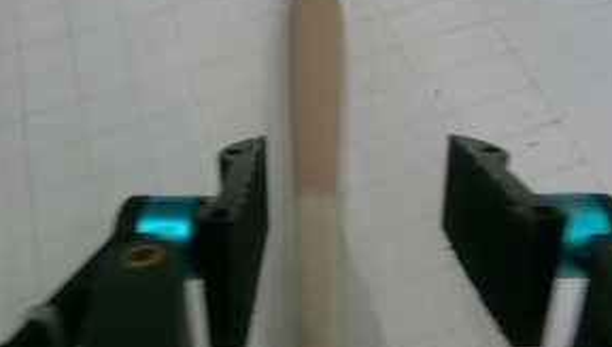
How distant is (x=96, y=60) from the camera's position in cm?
20.6

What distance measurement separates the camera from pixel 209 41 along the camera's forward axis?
0.210 m

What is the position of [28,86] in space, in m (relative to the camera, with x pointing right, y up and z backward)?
(-0.121, 0.038, -0.201)

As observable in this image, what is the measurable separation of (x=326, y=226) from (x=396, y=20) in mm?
109

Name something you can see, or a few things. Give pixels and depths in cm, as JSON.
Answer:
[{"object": "slotted spoon", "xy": [317, 145], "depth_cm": 17.4}]

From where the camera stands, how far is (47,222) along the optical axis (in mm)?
176

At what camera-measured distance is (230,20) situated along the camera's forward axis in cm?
21.5

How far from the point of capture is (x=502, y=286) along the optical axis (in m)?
0.081

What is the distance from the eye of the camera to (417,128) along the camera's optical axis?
19.0cm

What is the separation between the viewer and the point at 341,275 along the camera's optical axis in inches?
6.56

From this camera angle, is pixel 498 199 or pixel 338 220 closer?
pixel 498 199

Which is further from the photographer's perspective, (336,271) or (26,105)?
(26,105)

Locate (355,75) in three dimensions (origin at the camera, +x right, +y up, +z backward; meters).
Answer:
(0.022, 0.043, -0.202)

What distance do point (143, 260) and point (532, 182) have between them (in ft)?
0.522

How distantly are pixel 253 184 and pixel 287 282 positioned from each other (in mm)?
86

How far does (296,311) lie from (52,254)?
93 millimetres

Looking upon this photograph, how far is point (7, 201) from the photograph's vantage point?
0.591 ft

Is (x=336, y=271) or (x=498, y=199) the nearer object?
(x=498, y=199)
